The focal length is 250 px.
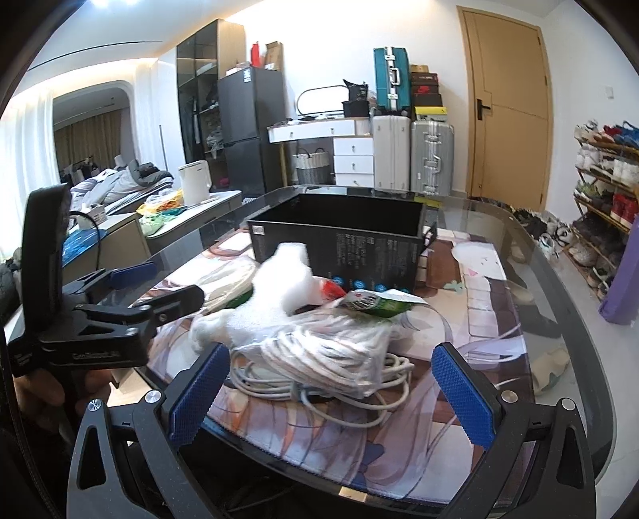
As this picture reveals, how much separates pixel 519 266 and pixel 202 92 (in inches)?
128.91

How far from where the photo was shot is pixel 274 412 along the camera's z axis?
0.145 meters

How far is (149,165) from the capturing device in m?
1.506

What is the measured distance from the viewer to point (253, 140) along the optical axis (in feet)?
6.749

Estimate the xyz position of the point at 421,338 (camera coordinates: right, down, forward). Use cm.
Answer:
(7.7, 5.3, 19.6)

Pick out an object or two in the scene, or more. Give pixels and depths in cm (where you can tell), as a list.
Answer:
- open black box [340,240]: 21.7 cm
- loose white cable [400,367]
- green packet [376,304]: 17.1 cm
- bagged grey-white rope [332,347]
- white foam roll [288,280]: 17.0 cm

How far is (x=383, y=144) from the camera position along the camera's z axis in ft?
5.708

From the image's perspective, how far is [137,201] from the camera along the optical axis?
131.8cm

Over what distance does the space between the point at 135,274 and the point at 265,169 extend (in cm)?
234.8

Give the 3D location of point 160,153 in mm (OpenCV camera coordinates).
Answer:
(-2442, -1760, 2531)

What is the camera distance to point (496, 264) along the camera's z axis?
0.959 feet

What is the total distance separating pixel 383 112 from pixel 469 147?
0.932m

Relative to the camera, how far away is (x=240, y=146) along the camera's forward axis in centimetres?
214.6

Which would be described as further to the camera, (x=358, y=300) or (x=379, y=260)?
(x=379, y=260)

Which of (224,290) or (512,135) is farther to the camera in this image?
(512,135)

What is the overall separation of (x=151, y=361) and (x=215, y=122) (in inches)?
118.45

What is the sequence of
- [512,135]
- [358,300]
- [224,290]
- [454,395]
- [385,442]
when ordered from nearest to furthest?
1. [454,395]
2. [385,442]
3. [358,300]
4. [224,290]
5. [512,135]

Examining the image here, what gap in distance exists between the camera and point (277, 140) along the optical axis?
2030 millimetres
